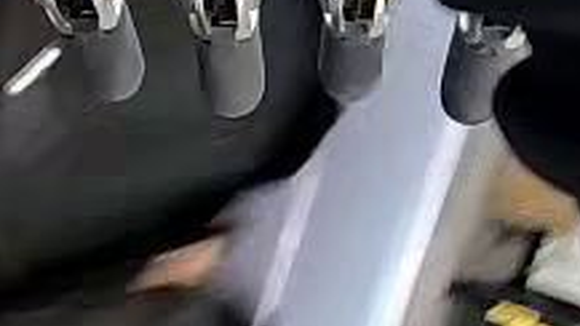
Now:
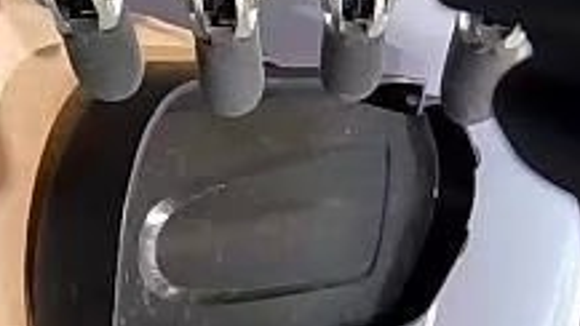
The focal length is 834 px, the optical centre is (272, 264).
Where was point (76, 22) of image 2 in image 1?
on the gripper
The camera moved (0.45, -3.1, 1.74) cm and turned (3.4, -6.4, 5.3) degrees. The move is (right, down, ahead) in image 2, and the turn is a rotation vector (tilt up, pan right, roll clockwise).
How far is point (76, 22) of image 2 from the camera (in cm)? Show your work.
Match in image 1: it moves with the camera, so can't triangulate
Estimated depth ≈ 15.0 cm
